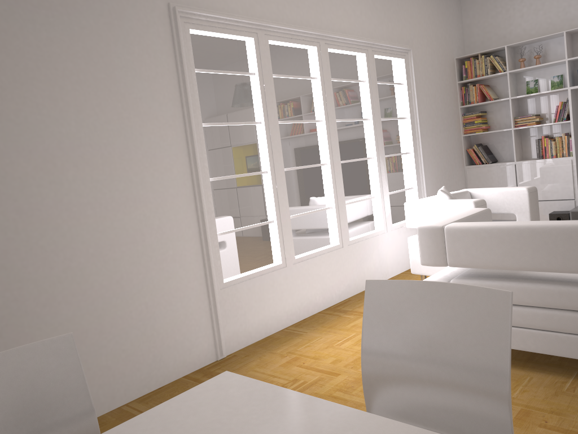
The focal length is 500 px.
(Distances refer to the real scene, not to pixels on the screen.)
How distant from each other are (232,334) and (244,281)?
0.40m

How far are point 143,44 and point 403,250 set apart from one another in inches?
141

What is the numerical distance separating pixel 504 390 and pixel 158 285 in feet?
7.96

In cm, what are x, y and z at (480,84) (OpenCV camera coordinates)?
(255, -162, 667)

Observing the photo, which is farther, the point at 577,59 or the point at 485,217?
the point at 577,59

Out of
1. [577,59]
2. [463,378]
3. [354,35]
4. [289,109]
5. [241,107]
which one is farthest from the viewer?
[577,59]

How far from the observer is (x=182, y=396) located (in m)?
1.43

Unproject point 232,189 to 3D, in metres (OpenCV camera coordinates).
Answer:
(-0.44, -0.13, 3.85)

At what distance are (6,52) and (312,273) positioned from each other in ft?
9.31

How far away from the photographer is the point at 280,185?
4.17m

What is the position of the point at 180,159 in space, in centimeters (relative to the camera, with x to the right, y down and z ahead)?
(-75, -32, 345)

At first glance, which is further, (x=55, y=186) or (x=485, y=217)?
(x=485, y=217)

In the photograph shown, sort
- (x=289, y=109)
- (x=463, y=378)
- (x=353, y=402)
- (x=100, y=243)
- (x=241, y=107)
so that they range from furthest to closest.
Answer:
(x=289, y=109) → (x=241, y=107) → (x=100, y=243) → (x=353, y=402) → (x=463, y=378)

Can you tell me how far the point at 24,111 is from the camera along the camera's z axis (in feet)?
8.91

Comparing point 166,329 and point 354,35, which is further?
point 354,35

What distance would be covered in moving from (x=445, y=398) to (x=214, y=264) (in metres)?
2.39

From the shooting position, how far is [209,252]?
356cm

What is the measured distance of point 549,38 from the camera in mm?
6090

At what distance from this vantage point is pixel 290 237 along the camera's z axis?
4.25 m

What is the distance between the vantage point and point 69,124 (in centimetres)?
289

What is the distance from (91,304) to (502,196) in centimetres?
396

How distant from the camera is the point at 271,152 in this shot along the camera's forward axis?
4.11m

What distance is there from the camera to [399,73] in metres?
5.75
